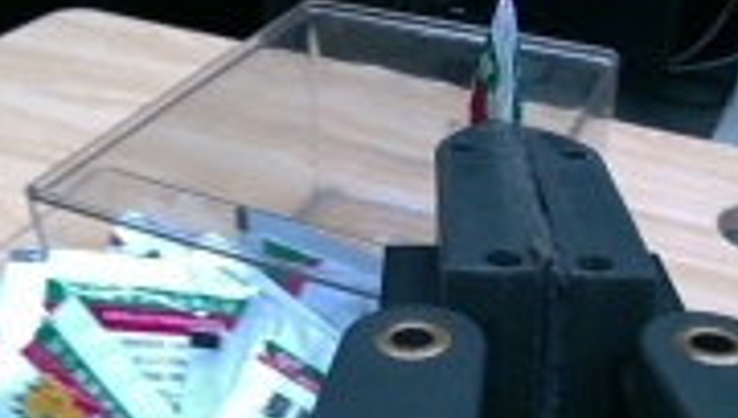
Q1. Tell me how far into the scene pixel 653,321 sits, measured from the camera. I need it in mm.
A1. About 75 millimeters from the camera.

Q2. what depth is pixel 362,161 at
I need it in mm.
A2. Maybe 469 millimeters.

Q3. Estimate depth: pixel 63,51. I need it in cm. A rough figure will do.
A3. 65 centimeters.

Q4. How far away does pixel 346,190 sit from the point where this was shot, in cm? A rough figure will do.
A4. Close to 49 centimeters.

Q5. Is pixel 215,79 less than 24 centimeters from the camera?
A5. No

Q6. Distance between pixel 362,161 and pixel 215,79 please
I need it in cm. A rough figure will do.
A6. About 12 centimeters apart.

